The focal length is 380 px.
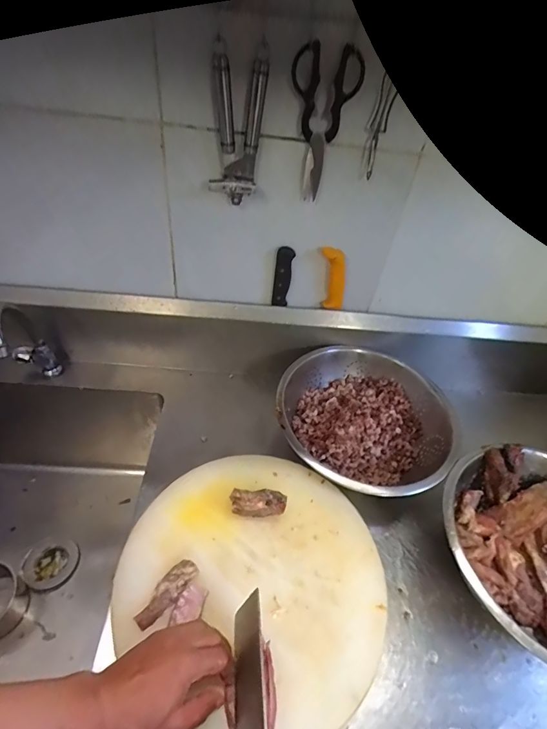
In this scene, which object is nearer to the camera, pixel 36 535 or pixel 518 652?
pixel 518 652

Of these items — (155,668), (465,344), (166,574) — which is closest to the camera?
(155,668)

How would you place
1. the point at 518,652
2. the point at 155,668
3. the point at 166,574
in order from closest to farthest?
the point at 155,668 → the point at 166,574 → the point at 518,652

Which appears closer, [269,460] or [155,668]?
[155,668]

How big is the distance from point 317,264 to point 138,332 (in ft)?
1.36

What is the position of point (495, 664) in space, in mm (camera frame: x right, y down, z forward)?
(323, 437, 548)

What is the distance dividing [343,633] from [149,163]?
0.71m

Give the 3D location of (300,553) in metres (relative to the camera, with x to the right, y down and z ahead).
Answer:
(0.039, 0.278, 0.552)

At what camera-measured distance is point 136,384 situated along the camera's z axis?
86.7 centimetres

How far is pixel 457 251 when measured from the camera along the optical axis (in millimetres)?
809

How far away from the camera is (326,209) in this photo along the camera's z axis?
0.64m

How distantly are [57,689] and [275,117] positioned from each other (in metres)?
0.70

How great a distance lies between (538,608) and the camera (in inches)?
21.74

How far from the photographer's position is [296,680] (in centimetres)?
45.1

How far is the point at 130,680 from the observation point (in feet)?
1.21

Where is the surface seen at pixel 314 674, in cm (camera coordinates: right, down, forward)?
(5.0, 37.6, 45.7)

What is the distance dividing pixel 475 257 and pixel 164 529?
2.644 feet

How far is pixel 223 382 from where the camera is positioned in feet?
2.92

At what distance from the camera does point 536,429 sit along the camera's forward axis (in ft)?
3.14

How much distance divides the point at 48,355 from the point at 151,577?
0.55 meters

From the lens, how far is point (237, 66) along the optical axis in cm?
47.9

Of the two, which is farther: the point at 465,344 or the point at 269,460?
the point at 465,344

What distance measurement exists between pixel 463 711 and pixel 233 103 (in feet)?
2.88
